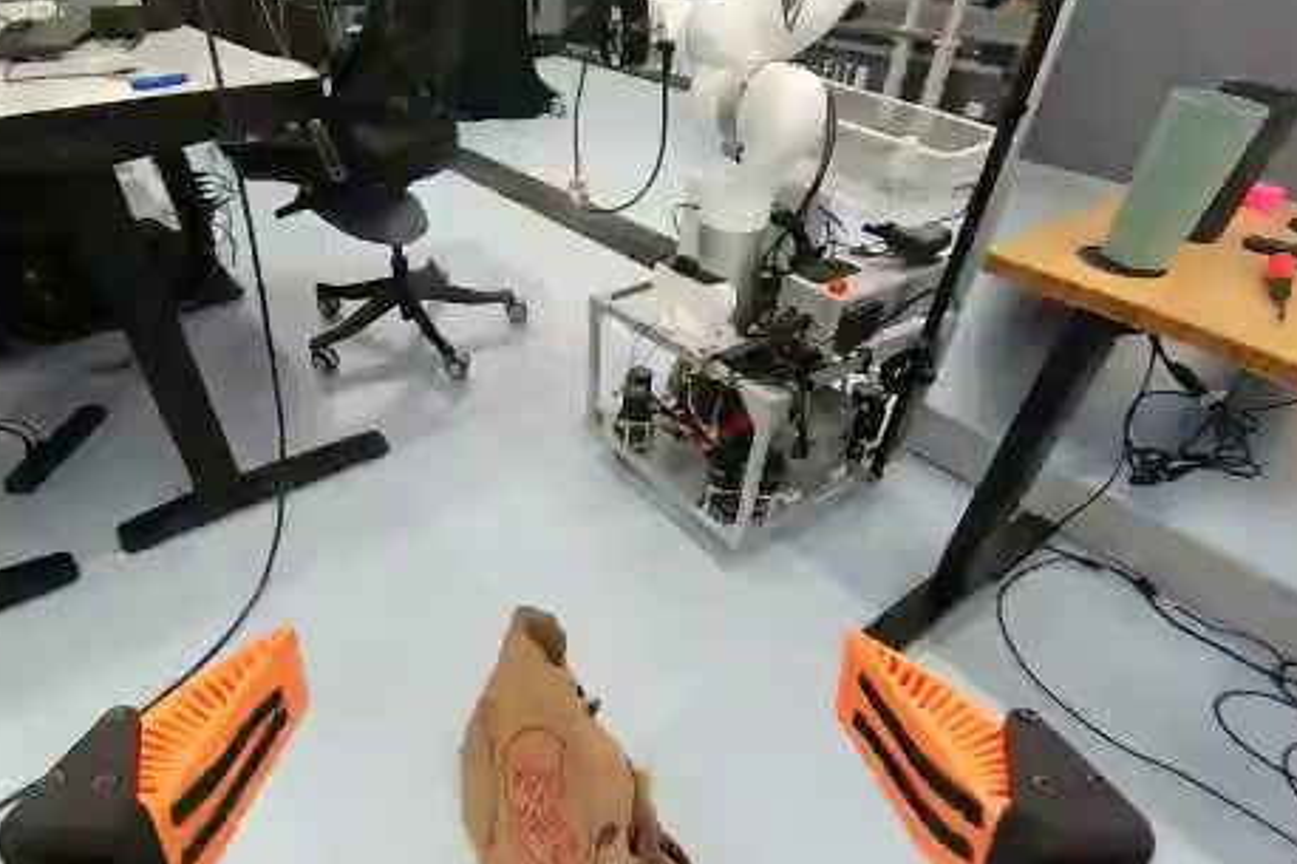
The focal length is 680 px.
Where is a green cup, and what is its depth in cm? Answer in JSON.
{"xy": [1202, 134], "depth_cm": 64.1}
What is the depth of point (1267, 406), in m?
1.062
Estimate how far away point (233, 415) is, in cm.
178.7
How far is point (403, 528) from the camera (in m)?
1.457
